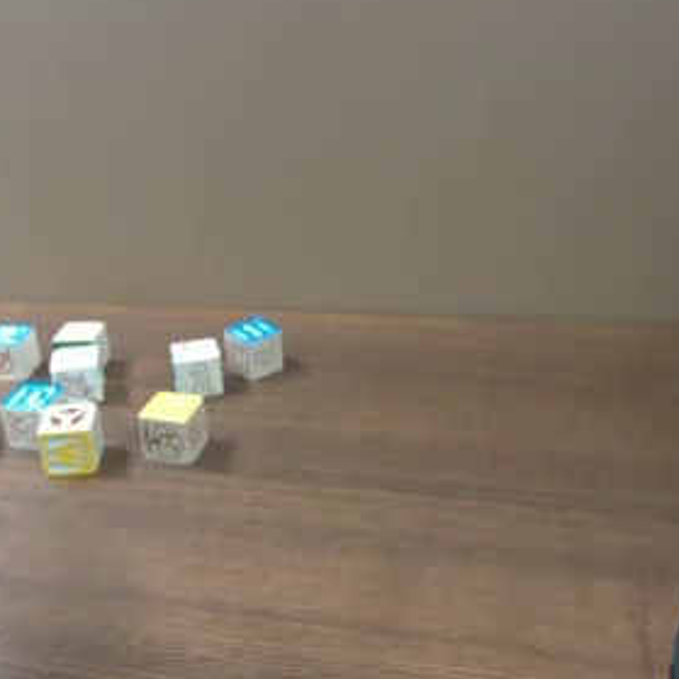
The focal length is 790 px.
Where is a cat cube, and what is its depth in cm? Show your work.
Position in the image: (174, 431)
Opposite edges: (172, 393), (172, 461)
Apparent size = 461 - 393 = 68 px
Real size ~ 3.9 cm
Depth = focal length * real size / apparent size = 790 * 3.9 / 68 = 45.3 cm
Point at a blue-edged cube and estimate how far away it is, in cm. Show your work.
Position in the image: (256, 356)
Opposite edges: (251, 317), (256, 378)
Apparent size = sqrt((256 - 251)**2 + (378 - 317)**2) = 61 px
Real size ~ 4.2 cm
Depth = focal length * real size / apparent size = 790 * 4.2 / 61 = 54.4 cm
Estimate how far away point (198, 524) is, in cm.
40.6
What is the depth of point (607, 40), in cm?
52.2
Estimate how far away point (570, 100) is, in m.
0.54
